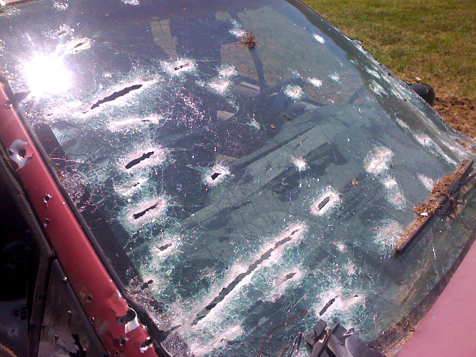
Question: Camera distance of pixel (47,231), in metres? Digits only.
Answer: 0.902

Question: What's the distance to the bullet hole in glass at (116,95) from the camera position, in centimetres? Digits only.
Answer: 109.5

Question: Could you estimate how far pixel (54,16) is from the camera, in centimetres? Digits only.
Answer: 123.7

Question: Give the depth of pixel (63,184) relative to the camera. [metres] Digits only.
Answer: 0.950

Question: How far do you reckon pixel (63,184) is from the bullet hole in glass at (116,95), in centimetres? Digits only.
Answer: 26.3

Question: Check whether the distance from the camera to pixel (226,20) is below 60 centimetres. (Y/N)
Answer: N

